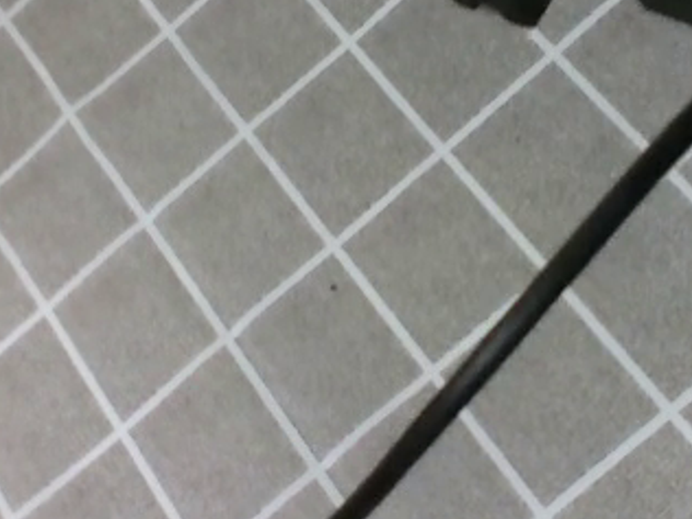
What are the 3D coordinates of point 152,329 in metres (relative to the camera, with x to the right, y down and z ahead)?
(-0.048, 0.017, 0.333)

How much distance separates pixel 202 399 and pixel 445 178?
7.9 cm

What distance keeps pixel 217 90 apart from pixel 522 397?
12.0 cm

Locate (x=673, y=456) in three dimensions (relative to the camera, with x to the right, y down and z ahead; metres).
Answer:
(0.070, 0.042, 0.280)

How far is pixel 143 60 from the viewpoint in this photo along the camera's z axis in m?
0.37

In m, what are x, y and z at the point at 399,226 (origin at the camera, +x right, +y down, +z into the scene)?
(0.013, -0.008, 0.322)

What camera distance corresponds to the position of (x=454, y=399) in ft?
0.98

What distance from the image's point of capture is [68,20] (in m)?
0.38

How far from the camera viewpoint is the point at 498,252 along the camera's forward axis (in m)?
0.31

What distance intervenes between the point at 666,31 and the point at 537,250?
0.205ft

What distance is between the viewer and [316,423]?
0.31 meters

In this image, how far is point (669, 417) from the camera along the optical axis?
0.930ft

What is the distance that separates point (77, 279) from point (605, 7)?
15.0 cm

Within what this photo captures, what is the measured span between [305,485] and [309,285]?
49mm

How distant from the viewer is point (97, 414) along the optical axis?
12.99 inches

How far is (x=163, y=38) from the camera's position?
1.203 ft

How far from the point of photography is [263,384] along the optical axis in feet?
1.04
